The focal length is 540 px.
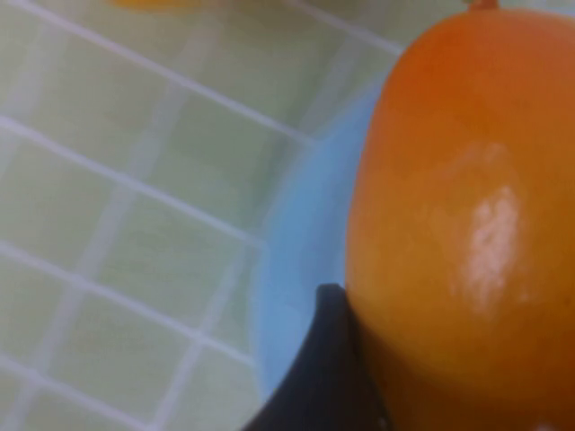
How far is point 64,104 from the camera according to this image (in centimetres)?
19.5

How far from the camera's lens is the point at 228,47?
190mm

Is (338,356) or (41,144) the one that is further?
(41,144)

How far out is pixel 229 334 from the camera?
202mm

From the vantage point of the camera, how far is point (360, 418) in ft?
0.221

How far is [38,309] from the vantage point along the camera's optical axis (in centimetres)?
20.3

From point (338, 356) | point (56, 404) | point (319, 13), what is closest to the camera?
point (338, 356)

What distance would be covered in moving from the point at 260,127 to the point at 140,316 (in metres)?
0.083

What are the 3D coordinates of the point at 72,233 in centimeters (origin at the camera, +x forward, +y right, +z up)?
(20.0, -7.8, -0.2)

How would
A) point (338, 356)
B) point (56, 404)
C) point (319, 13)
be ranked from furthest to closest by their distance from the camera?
1. point (56, 404)
2. point (319, 13)
3. point (338, 356)

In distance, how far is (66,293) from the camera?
0.663 feet

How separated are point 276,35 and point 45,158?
94 millimetres

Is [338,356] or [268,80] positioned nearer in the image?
[338,356]

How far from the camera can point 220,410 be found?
0.205 m

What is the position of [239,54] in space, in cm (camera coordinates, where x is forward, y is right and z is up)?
(19.0, -1.6, 6.0)

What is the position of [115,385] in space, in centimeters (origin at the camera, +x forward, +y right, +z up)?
(20.7, -6.4, -6.0)

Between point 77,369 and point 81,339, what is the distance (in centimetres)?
1.2

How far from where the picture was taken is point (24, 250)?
0.658 ft

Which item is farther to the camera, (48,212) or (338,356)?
(48,212)

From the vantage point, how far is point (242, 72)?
19.1 cm

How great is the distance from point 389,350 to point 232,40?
13.4cm

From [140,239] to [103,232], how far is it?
0.045 ft

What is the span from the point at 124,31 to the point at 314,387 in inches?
6.25
